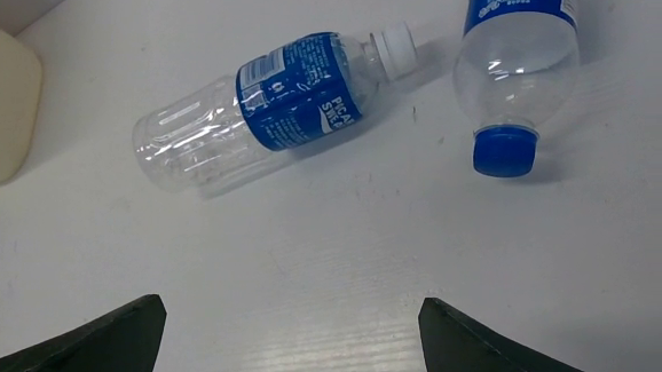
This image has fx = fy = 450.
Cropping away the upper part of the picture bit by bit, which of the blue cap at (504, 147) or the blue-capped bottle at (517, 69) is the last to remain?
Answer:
the blue cap
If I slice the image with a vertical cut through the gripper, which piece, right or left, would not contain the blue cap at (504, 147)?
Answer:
left
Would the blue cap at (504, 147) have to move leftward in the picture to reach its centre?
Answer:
yes
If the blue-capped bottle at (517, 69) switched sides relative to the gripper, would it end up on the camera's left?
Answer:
yes
